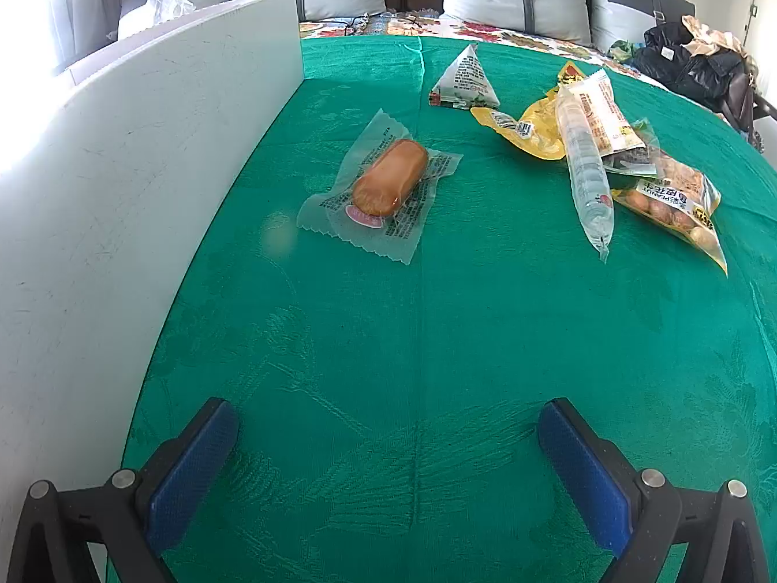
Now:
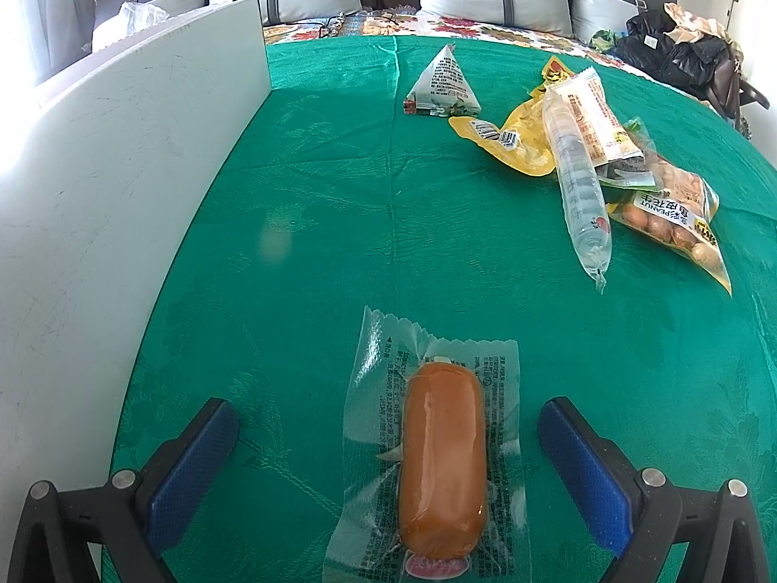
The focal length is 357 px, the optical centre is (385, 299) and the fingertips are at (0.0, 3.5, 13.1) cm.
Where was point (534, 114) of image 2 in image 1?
[548, 110]
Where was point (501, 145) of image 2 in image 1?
[517, 134]
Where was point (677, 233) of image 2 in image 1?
[676, 217]
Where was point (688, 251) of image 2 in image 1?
[687, 233]
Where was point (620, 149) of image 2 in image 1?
[625, 141]
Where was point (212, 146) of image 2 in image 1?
[253, 122]
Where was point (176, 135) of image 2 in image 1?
[225, 105]
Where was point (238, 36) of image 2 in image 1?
[278, 23]
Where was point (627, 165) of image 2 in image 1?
[632, 157]
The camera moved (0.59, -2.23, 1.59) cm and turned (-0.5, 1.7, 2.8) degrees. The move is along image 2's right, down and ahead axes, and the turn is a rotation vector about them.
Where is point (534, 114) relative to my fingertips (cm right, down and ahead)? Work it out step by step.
Match in image 1: (548, 110)
Lens distortion: too large to triangulate
Estimated depth ≈ 20.0 cm
Right of the camera ≈ 9.9 cm
Down from the camera ≈ -12.3 cm
From the fingertips = (right, down, depth) − fingertips = (9.9, -12.3, 20.0) − (0.0, 3.5, 13.1) = (9.9, -15.8, 6.9) cm
Is that point where the fingertips would close? no
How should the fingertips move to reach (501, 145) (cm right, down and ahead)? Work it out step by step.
Match in image 1: (517, 134)
Lens distortion: too large to triangulate
Estimated depth ≈ 18.6 cm
Right of the camera ≈ 6.8 cm
Down from the camera ≈ -8.9 cm
From the fingertips = (right, down, depth) − fingertips = (6.8, -8.9, 18.6) − (0.0, 3.5, 13.1) = (6.8, -12.4, 5.5) cm
Is that point where the fingertips would close? no
